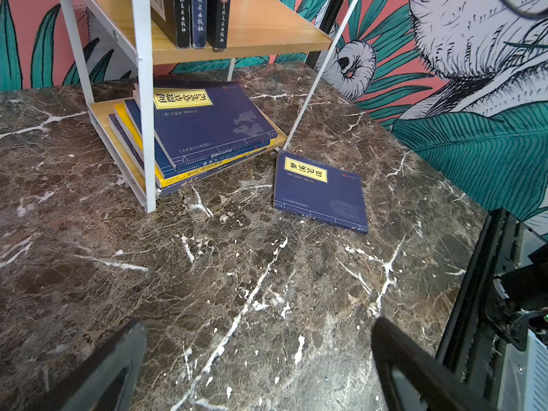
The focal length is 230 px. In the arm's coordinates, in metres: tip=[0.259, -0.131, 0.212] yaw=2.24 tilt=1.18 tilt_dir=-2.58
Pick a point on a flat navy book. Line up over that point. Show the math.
Flat navy book: pixel (321, 192)
Where the gripper would land: (206, 378)
Offset right in the image ≈ 0.182 m
Offset up in the image ≈ 0.273 m
Image right, in the arm's axes = (cos(yaw), sin(yaw)) = (cos(2.24), sin(2.24)) = (-0.620, 0.784)
Image up, in the arm's axes = (-sin(yaw), cos(yaw)) = (-0.784, -0.620)
Move = offset right × image right + offset up × image up = 0.182 × (-0.620, 0.784) + 0.273 × (-0.784, -0.620) = (-0.327, -0.027) m
Goal = tip + move = (0.259, -0.131) + (-0.327, -0.027) = (-0.068, -0.158) m
Distance to move = √((-0.327)² + (-0.027)²) = 0.328 m
Lined up already (within 0.02 m)? 0.328 ≥ 0.02, so no
